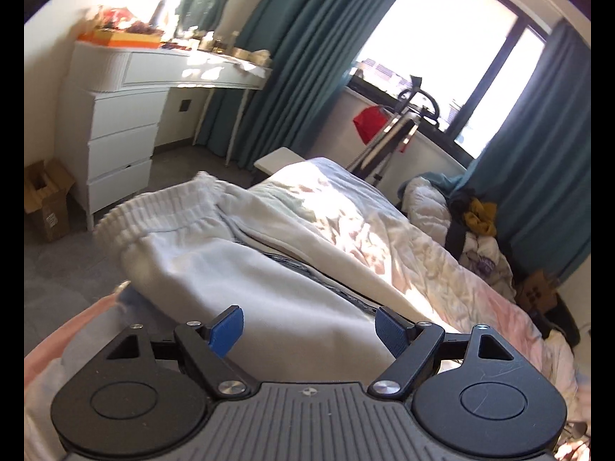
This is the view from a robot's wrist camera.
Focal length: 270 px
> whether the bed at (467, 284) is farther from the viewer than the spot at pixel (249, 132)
No
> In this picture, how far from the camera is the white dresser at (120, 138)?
76.6 cm
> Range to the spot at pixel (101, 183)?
79.2 cm
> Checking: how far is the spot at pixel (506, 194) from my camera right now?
140.3 cm
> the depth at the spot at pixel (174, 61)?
74.6 cm
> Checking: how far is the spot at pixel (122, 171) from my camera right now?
88.3 cm
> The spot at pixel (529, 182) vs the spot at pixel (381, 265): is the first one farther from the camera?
Yes
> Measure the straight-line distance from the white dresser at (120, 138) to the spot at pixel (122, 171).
16.6 cm
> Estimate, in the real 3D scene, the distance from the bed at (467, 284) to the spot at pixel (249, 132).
168.4 cm
